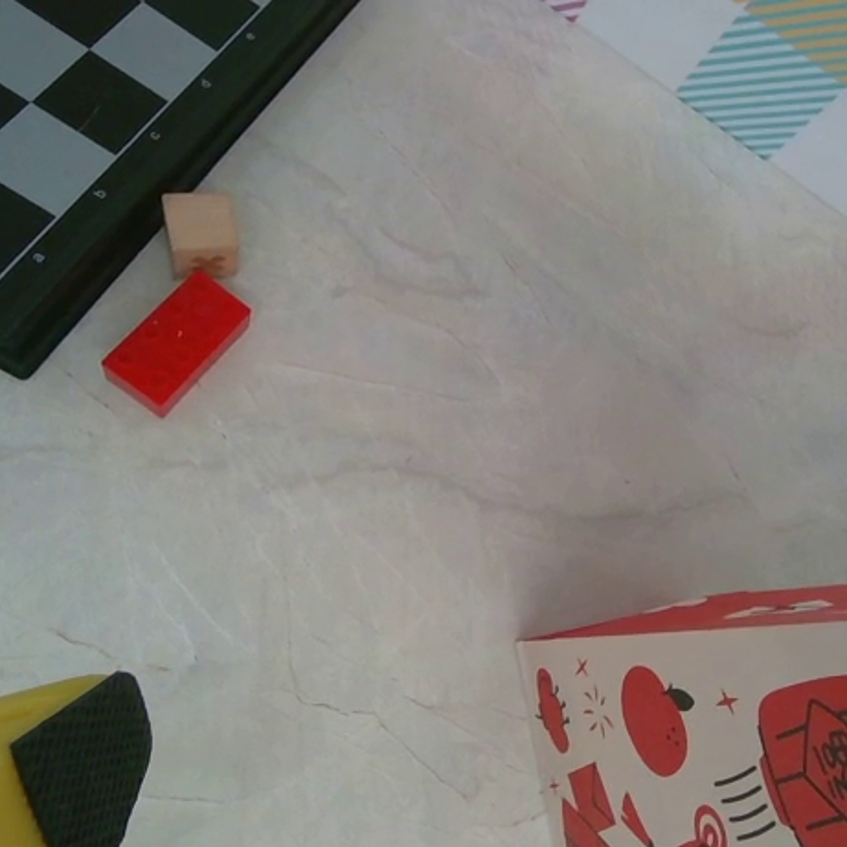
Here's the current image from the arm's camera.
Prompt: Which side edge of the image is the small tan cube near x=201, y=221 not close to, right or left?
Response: right

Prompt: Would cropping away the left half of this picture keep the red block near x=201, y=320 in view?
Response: no

